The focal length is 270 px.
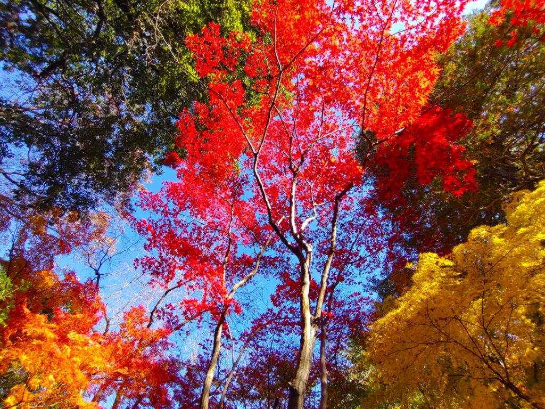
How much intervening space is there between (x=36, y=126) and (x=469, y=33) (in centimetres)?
1292

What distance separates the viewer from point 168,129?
10.6 meters

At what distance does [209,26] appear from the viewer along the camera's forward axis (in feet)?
27.1

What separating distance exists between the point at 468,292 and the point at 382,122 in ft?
14.6

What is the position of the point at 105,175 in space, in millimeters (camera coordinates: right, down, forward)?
(-5880, -1019, 9484)

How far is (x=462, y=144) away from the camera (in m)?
7.37

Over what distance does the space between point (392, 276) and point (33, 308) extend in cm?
1199

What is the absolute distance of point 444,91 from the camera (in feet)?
25.7

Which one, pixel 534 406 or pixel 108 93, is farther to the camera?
pixel 108 93

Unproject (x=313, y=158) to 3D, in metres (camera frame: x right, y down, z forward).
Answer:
(1.37, -1.55, 9.12)

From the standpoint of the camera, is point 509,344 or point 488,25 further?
point 488,25

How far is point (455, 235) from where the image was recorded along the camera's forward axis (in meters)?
8.38

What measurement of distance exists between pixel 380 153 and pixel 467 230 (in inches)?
144

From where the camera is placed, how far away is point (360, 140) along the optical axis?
11.4m

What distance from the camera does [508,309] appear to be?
4211 millimetres

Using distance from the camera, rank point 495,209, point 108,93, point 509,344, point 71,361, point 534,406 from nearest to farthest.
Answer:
point 534,406
point 509,344
point 71,361
point 495,209
point 108,93

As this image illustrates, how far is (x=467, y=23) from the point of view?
7602 mm

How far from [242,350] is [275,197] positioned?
509 cm

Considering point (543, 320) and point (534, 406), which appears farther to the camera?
point (543, 320)

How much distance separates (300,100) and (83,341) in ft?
28.0

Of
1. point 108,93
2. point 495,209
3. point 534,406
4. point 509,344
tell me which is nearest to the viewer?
point 534,406

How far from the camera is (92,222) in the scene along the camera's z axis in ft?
33.4

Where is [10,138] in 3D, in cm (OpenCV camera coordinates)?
(-733, -185, 755)
